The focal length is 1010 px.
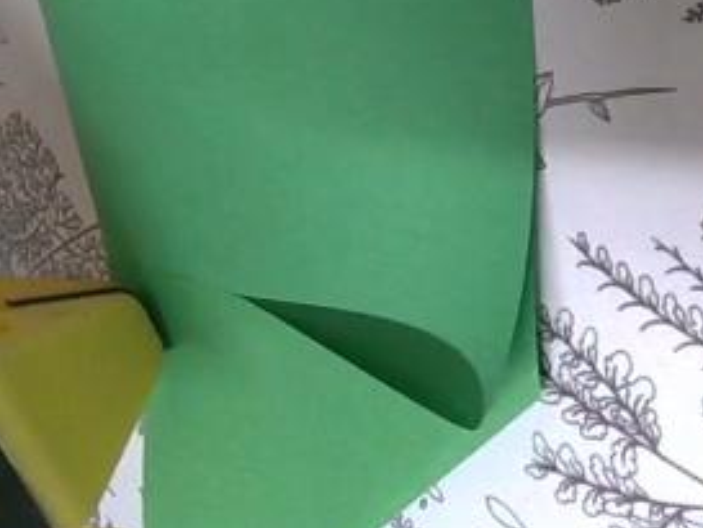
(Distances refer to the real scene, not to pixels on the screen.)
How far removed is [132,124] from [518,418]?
0.078m

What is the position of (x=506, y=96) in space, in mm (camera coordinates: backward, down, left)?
(-111, -19, -17)

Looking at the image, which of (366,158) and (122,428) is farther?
(122,428)

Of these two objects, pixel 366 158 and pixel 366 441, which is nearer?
pixel 366 158

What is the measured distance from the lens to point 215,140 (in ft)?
0.485

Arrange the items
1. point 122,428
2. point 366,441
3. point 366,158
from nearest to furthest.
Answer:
point 366,158 < point 366,441 < point 122,428

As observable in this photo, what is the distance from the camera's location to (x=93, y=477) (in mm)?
164

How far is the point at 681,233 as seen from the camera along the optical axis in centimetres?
10.1

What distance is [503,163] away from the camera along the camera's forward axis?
11.4 cm

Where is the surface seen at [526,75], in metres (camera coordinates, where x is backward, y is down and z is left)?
(-0.108, -0.021, -0.019)

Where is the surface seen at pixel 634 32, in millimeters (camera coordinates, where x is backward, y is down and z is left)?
(-97, -23, -28)

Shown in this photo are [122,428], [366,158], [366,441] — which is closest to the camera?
[366,158]

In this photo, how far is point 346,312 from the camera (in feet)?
0.464

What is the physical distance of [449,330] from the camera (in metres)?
0.129

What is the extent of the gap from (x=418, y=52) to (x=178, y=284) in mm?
72

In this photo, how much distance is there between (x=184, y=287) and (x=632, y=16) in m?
0.096

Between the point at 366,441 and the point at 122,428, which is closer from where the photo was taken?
the point at 366,441

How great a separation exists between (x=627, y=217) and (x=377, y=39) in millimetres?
37

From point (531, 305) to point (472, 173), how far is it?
0.017 m

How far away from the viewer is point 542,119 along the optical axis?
0.109 meters

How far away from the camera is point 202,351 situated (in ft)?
0.572

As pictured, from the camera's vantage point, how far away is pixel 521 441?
0.129 m
